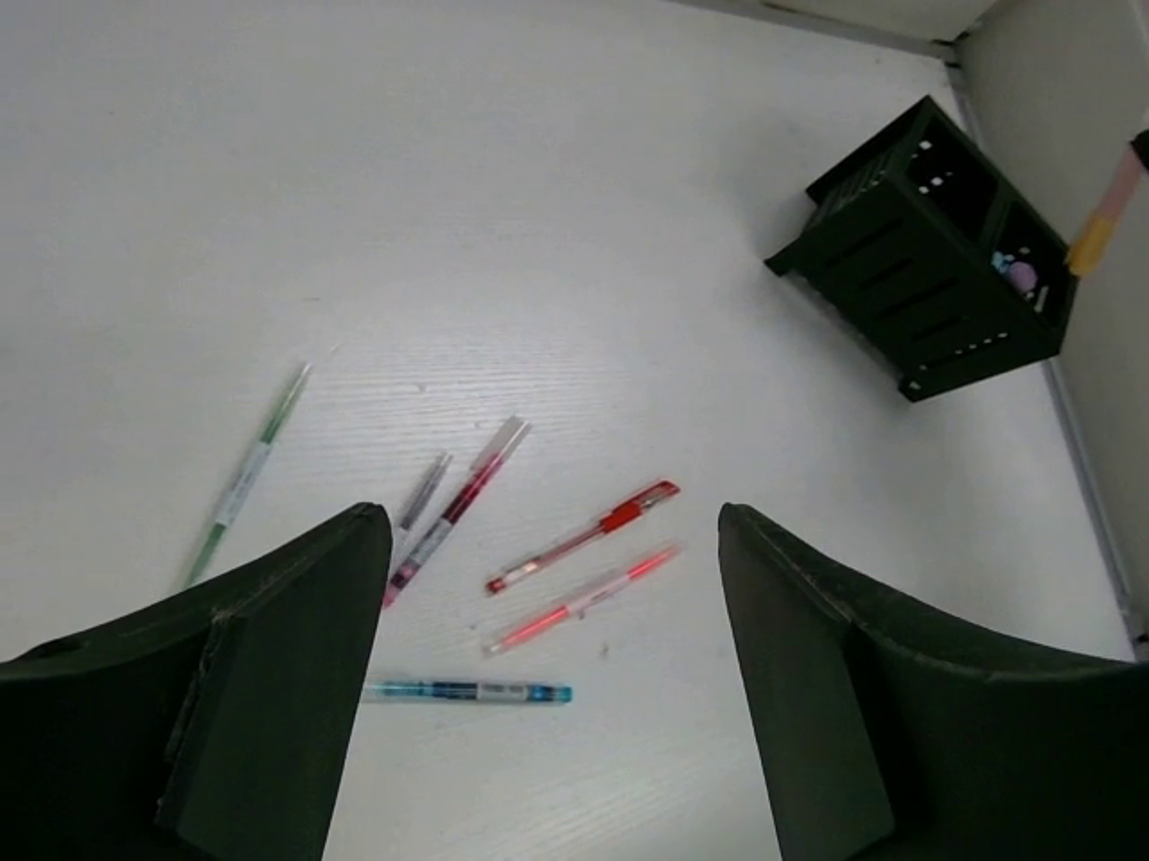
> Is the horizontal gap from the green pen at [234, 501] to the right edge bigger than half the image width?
Yes
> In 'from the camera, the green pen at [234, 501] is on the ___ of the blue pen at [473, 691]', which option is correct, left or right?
Left
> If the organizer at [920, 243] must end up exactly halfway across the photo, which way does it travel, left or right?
Left
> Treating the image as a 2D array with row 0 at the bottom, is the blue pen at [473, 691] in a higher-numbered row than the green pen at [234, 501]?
No
